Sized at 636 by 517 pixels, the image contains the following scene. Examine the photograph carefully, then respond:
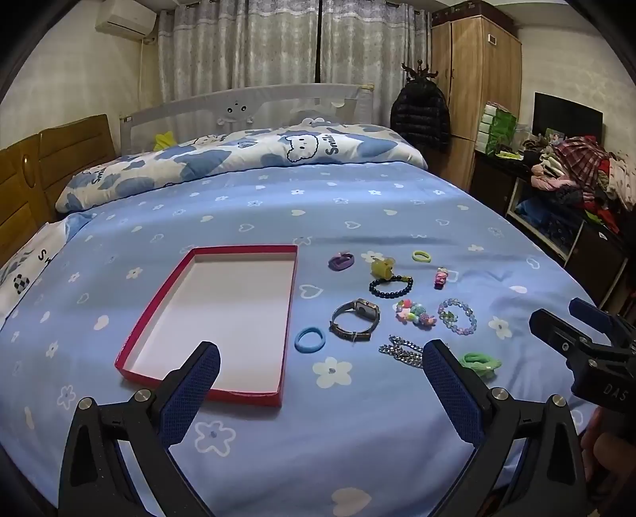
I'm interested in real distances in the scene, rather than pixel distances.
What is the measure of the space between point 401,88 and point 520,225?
1734mm

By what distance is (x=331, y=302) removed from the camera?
0.35 meters

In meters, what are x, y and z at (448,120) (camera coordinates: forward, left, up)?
(1.661, -1.125, 1.352)

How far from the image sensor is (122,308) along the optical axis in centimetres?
32.2

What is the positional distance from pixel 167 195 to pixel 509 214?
208.5 cm

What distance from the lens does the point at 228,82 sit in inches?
64.15

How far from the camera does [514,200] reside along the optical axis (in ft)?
4.34

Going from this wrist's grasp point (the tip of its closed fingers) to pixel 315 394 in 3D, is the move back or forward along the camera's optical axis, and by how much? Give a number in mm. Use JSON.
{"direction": "forward", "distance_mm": 98}

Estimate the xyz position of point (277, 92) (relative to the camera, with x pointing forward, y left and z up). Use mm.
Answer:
(1304, 299, 1216)

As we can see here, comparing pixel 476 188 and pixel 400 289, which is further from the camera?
pixel 476 188

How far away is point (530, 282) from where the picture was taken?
1.166 feet

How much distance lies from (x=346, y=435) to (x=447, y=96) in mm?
2576

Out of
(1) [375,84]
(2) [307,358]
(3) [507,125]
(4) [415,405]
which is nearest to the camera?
(4) [415,405]

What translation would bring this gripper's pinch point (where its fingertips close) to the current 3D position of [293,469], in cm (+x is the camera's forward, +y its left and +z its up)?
(3.1, 2.5, -13.6)

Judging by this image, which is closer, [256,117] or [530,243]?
[530,243]

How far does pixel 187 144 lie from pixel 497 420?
1.51m

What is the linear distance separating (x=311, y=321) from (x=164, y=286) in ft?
0.80

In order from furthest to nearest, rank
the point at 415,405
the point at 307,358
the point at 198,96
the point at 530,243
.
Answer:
the point at 198,96 > the point at 530,243 > the point at 307,358 > the point at 415,405

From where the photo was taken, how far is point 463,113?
1.55 m

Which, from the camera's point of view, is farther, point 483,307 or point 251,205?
point 251,205

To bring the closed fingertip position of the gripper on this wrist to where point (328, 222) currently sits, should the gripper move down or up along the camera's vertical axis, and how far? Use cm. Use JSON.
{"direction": "up", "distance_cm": 15.2}

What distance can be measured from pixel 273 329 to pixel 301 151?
0.96 metres

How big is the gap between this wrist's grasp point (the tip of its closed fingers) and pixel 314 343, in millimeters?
165

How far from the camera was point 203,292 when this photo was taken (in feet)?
1.20

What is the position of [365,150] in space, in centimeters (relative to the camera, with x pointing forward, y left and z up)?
(109.2, -21.5, 60.0)

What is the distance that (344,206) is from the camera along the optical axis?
2.138 ft

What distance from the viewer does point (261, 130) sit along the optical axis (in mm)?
1240
